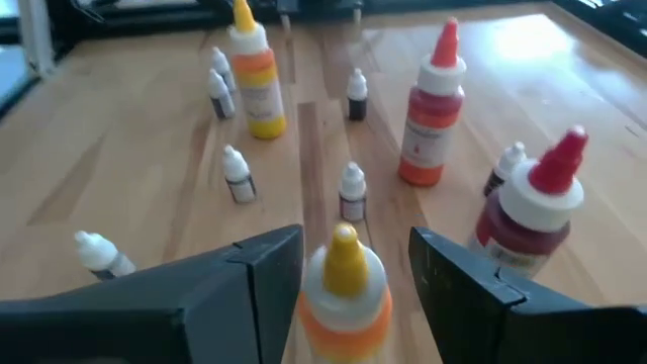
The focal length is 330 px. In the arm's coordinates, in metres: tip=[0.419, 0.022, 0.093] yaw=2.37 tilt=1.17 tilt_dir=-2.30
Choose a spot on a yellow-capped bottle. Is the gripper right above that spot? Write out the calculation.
Yellow-capped bottle: pixel (345, 303)
Spot straight below the gripper: (364, 352)
Gap right in the image: about -0.006 m
Gap up in the image: about -0.020 m (measured in the arm's xy plane; from this camera angle, the point appears above the landing spot)
Image right, in the arm's axes = (cos(yaw), sin(yaw)) = (cos(2.37), sin(2.37)) = (-0.717, 0.697)
Image up, in the arm's axes = (-sin(yaw), cos(yaw)) = (-0.697, -0.717)
Move = gap right * image right + gap up * image up = -0.006 * (-0.717, 0.697) + (-0.020) * (-0.697, -0.717) = (0.018, 0.010) m
Goal = tip + move = (0.419, 0.022) + (0.018, 0.010) = (0.437, 0.032) m
Length of the move = sqrt(0.018^2 + 0.010^2) = 0.021 m
Lined up (within 0.02 m)? 0.021 >= 0.02, so no
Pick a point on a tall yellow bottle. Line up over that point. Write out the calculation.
Tall yellow bottle: pixel (253, 61)
Spot straight below the gripper: (364, 352)
Gap right in the image: about -0.074 m
Gap up in the image: about 0.185 m
Image right, in the arm's axes = (cos(yaw), sin(yaw)) = (cos(2.37), sin(2.37)) = (-0.717, 0.697)
Image up, in the arm's axes = (-sin(yaw), cos(yaw)) = (-0.697, -0.717)
Move = gap right * image right + gap up * image up = -0.074 * (-0.717, 0.697) + 0.185 * (-0.697, -0.717) = (-0.076, -0.184) m
Goal = tip + move = (0.419, 0.022) + (-0.076, -0.184) = (0.343, -0.162) m
Length of the move = sqrt((-0.076)^2 + (-0.184)^2) = 0.199 m
Lined up before moving (within 0.02 m)? 0.199 >= 0.02, so no
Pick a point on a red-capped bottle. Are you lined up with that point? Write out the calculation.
Red-capped bottle: pixel (437, 95)
Spot straight below the gripper: (364, 352)
Gap right in the image: about 0.054 m
Gap up in the image: about 0.118 m
Image right, in the arm's axes = (cos(yaw), sin(yaw)) = (cos(2.37), sin(2.37)) = (-0.717, 0.697)
Image up, in the arm's axes = (-sin(yaw), cos(yaw)) = (-0.697, -0.717)
Move = gap right * image right + gap up * image up = 0.054 * (-0.717, 0.697) + 0.118 * (-0.697, -0.717) = (-0.121, -0.047) m
Goal = tip + move = (0.419, 0.022) + (-0.121, -0.047) = (0.298, -0.025) m
Length of the move = sqrt((-0.121)^2 + (-0.047)^2) = 0.130 m
Lined up (within 0.02 m)? 0.130 >= 0.02, so no
